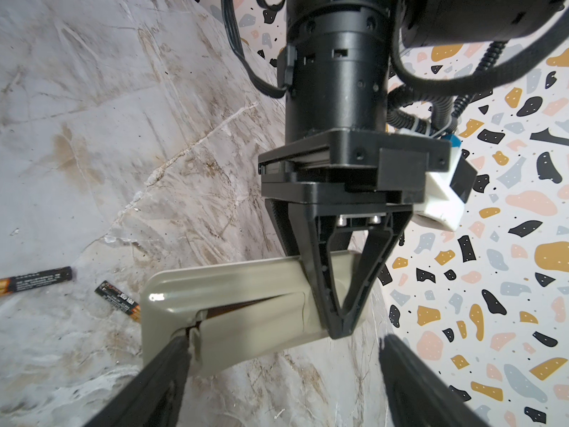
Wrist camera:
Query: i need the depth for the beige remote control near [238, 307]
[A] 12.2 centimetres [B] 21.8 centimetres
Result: [A]
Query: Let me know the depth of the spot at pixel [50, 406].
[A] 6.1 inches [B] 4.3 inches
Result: [A]
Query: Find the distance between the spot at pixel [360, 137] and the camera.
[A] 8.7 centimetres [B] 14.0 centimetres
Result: [A]
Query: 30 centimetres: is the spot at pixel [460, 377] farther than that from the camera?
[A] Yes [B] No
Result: [A]
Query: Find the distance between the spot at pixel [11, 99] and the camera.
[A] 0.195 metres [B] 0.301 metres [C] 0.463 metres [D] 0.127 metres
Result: [A]
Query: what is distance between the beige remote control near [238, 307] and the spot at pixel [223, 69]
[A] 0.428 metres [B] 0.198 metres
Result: [A]
